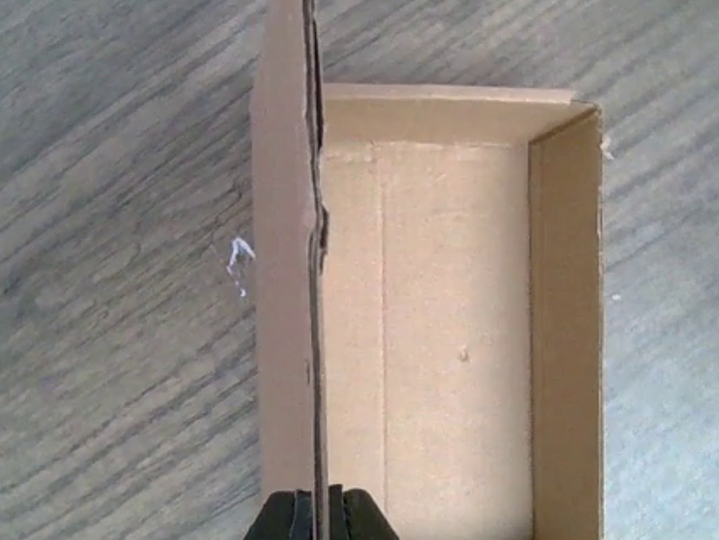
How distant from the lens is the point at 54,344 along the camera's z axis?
25.3cm

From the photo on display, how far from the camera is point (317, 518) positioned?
7.7 cm

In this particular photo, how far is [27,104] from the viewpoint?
258mm

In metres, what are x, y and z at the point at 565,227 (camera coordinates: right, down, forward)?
(0.072, -0.015, 0.238)

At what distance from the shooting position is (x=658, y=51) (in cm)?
26.5

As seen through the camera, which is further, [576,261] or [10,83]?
[10,83]

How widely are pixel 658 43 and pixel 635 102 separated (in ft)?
0.082

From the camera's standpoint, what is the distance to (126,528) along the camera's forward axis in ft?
0.818

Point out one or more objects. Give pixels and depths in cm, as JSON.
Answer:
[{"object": "open shallow tray", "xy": [445, 366], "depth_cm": 25.0}]

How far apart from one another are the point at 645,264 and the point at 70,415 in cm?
23.0

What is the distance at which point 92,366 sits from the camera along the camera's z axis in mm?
253

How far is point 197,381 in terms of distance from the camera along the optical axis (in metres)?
0.253

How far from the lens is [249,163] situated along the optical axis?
258mm

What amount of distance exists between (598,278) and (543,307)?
27 millimetres

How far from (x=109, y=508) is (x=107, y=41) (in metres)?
0.185

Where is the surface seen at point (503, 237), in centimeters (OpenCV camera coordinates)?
(5.4, -1.2, 25.4)

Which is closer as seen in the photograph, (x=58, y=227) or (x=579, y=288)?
(x=579, y=288)
